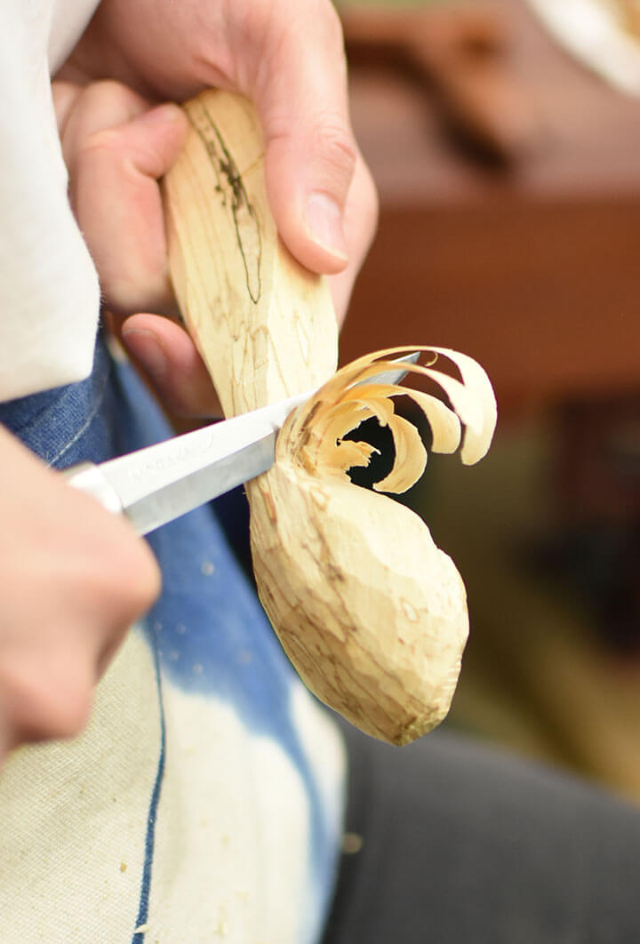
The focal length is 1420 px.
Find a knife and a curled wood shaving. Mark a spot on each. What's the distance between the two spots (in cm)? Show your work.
Knife: pixel (192, 462), depth ≈ 35.5 cm
Curled wood shaving: pixel (378, 404), depth ≈ 37.0 cm
Difference in the image plane ≈ 5.0 cm
Depth difference = 37.0 − 35.5 = 1.5 cm
Total distance = √(difference in the image plane² + depth difference²) = √(5.0² + 1.5²) = 5.2 cm
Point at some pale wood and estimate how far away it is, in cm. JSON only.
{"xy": [301, 516], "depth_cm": 36.1}
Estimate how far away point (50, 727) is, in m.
0.28
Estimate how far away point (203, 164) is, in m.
0.43
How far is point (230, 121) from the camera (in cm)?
44.2
